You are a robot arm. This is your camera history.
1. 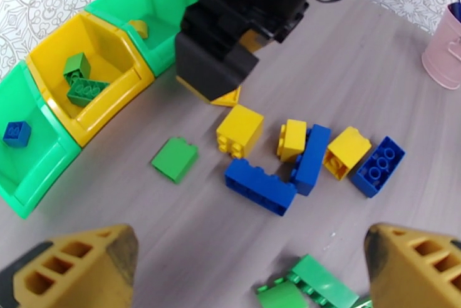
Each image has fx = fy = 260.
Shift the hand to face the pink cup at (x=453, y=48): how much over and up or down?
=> 31.0 centimetres right and 4.5 centimetres up.
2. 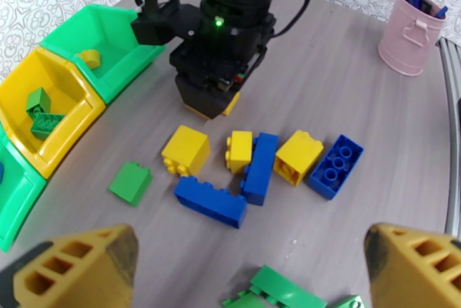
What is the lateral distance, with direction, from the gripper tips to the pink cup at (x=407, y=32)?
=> 23.6 centimetres right.
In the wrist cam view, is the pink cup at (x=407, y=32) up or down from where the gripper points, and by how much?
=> 5.0 centimetres up.
